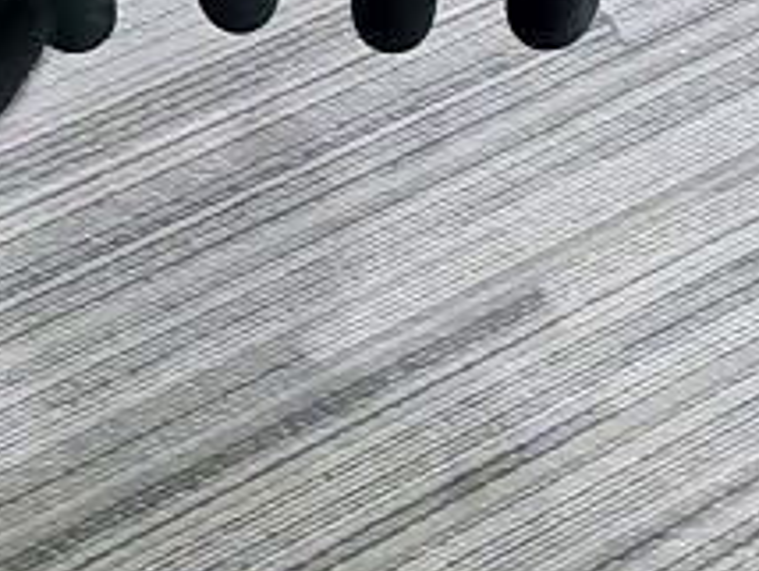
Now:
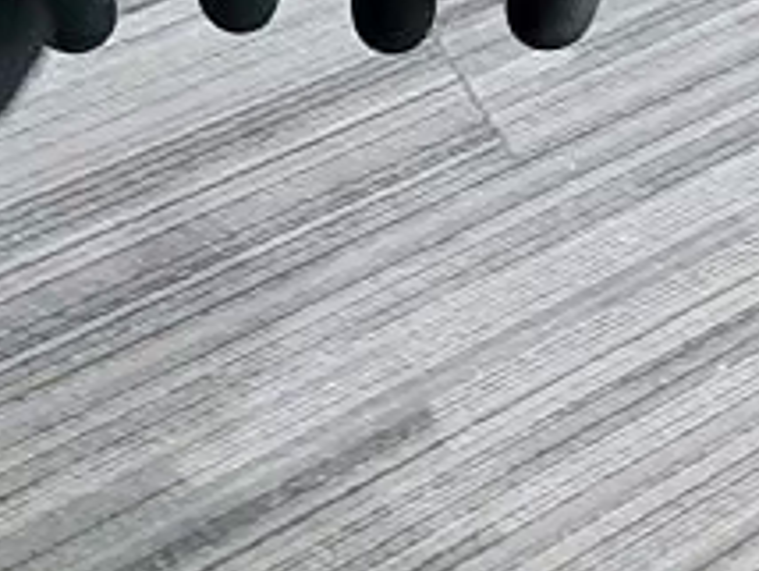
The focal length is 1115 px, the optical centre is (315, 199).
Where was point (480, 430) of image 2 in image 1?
[594, 311]
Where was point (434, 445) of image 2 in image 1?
[548, 324]
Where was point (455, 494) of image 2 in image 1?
[570, 371]
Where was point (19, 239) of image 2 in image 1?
[138, 129]
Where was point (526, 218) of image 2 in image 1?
[640, 102]
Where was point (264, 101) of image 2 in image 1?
out of view
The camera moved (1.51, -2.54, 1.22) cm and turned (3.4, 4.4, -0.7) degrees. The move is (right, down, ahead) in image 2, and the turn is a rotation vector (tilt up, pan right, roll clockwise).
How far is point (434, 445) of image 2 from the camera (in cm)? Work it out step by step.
Match in image 1: (548, 324)
Lens distortion: small
With the camera's turn undone = (548, 324) rotated by (-3.4, -4.4, 0.7) degrees = (460, 392)
Shift in y = 392 - 445 = -53 px
Pixels from centre = 392 - 199 = 193 px
Depth = (focal length × move down - pixels from centre × move ahead) / shift = (1115 × (-2.54) - 193 × 1.22) / (-53) = (-2832.1 - 235.46) / (-53) = -3067.56 / (-53) = 57.9 cm
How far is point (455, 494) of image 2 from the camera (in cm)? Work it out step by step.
Match in image 1: (570, 371)
Lens distortion: small
With the camera's turn undone = (570, 371) rotated by (-3.4, -4.4, 0.7) degrees = (481, 439)
Shift in y = 439 - 494 = -55 px
Pixels from centre = 439 - 199 = 240 px
Depth = (focal length × move down - pixels from centre × move ahead) / shift = (1115 × (-2.54) - 240 × 1.22) / (-55) = (-2832.1 - 292.8) / (-55) = -3124.9 / (-55) = 56.8 cm
